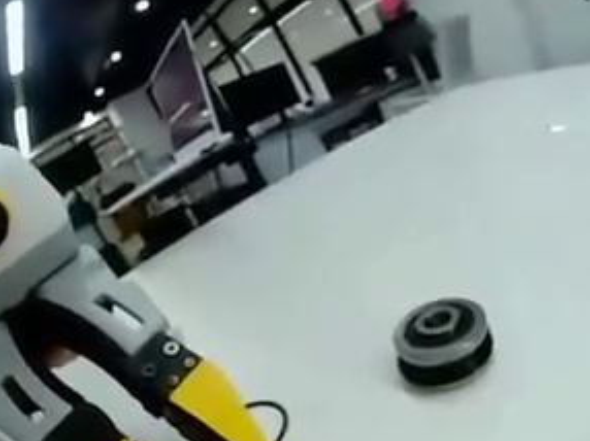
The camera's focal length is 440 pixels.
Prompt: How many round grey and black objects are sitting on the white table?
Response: There is one round grey and black object on the table.

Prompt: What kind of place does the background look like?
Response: It looks like an indoor office with desks and computer monitors.

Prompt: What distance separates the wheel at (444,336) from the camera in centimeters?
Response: 16.1 cm

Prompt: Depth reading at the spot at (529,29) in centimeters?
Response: 183.0 cm

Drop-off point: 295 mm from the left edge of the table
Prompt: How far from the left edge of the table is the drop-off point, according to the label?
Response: 295 mm

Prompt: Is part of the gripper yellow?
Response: Yes, part of the gripper is yellow.

